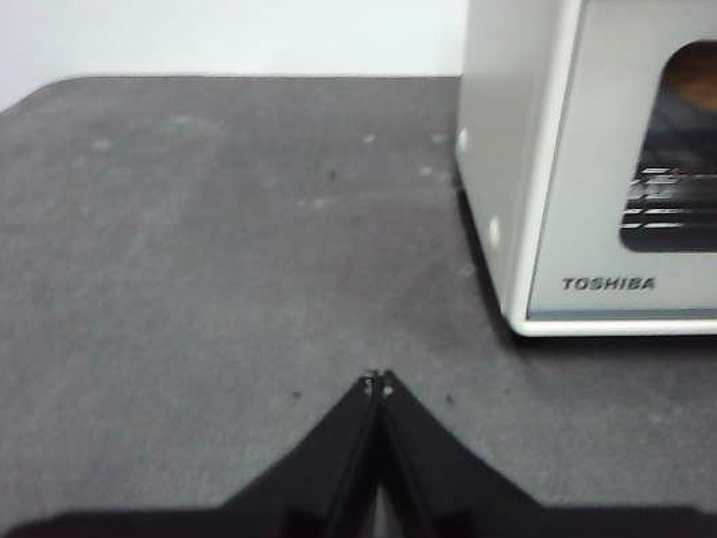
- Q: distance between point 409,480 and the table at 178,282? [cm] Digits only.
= 30.1
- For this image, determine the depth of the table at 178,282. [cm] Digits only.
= 36.5
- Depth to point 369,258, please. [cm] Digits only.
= 38.3
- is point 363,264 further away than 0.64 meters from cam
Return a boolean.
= false
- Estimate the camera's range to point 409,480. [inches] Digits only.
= 3.4
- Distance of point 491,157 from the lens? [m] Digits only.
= 0.313
